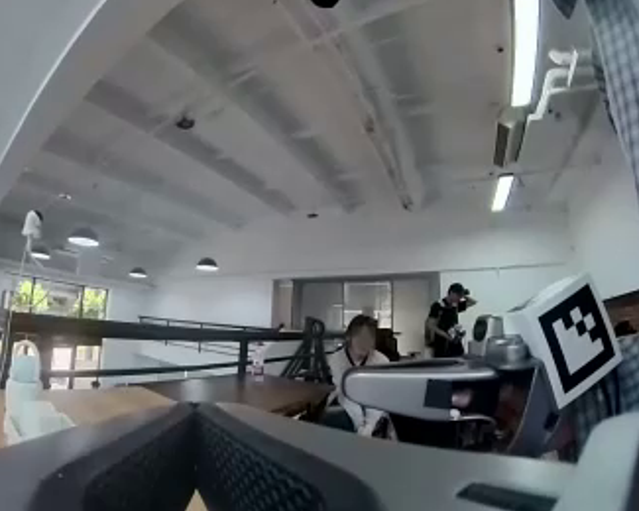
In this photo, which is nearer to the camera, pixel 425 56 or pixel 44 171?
pixel 425 56

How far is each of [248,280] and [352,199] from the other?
279.8 centimetres

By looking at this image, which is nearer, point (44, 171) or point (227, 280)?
point (44, 171)

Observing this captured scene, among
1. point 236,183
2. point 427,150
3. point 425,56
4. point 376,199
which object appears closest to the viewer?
point 425,56

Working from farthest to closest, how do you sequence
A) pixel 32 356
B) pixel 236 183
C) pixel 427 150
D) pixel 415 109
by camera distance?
pixel 236 183 > pixel 427 150 > pixel 415 109 > pixel 32 356

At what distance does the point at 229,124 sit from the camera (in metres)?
3.700

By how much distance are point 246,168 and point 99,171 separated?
100.92 inches

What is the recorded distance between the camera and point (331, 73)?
9.063 ft

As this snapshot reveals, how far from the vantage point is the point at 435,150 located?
4.390 meters

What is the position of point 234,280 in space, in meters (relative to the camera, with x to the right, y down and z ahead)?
(-1.844, 0.556, 6.448)

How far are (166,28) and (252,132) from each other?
194.1cm

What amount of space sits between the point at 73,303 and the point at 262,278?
411.5 centimetres

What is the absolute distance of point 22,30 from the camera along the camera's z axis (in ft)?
4.796

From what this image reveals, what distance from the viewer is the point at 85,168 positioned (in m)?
3.734

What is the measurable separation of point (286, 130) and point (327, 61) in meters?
1.438

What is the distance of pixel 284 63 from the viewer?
2780 millimetres

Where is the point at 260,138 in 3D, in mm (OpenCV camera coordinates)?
(-765, -1693, 4101)

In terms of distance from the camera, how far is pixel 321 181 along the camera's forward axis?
5121 mm

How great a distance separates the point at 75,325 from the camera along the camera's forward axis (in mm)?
895

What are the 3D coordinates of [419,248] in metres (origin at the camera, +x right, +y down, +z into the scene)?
(1.940, -0.132, 6.075)

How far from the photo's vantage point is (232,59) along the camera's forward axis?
265.5 cm

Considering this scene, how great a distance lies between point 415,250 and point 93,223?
6802 millimetres

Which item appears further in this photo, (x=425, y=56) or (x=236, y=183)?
(x=236, y=183)
